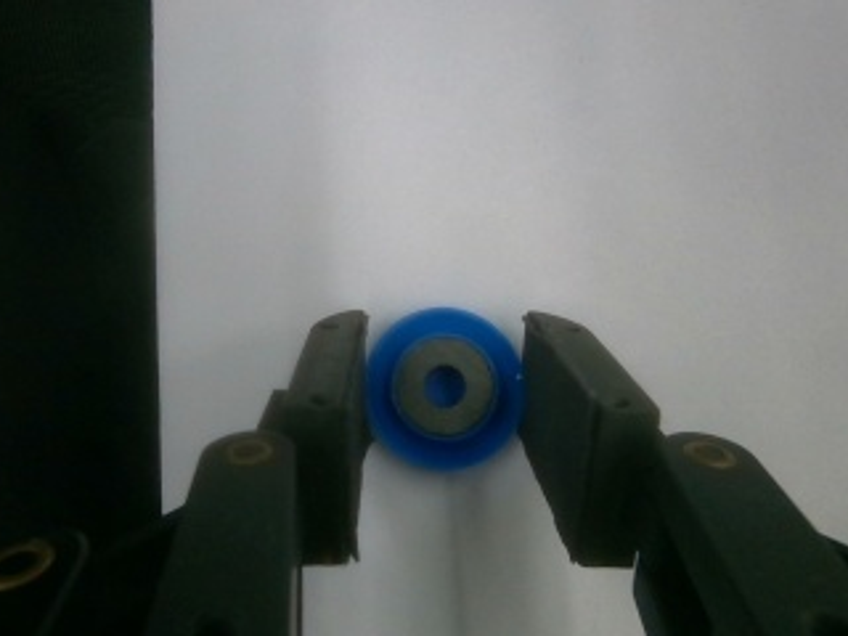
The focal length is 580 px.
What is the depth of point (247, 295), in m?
0.115
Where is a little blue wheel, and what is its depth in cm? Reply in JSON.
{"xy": [443, 390], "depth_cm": 10.3}
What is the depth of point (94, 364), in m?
0.118
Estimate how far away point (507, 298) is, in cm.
11.4
